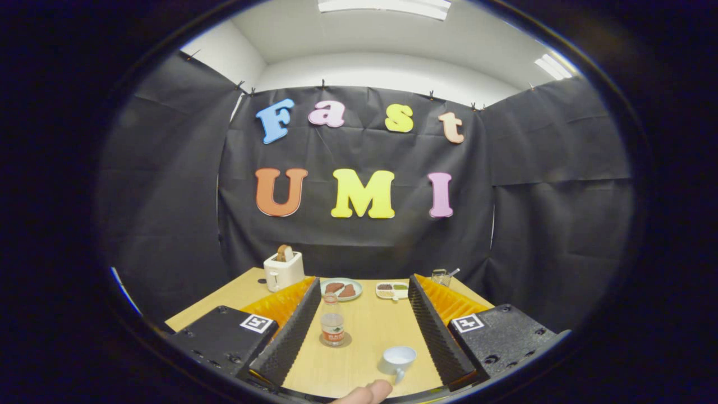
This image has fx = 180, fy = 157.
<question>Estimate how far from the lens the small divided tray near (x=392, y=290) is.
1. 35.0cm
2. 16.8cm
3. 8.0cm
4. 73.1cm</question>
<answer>4</answer>
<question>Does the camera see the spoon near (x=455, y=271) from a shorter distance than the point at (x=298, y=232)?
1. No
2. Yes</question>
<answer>2</answer>
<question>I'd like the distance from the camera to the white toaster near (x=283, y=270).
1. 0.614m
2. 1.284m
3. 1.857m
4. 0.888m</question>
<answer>1</answer>
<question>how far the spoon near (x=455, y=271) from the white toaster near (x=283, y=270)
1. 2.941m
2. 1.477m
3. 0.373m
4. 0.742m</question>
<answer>4</answer>
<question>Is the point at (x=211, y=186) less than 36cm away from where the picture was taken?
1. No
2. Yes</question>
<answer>1</answer>
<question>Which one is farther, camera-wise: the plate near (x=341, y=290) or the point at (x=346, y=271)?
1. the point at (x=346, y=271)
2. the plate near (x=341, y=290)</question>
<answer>1</answer>
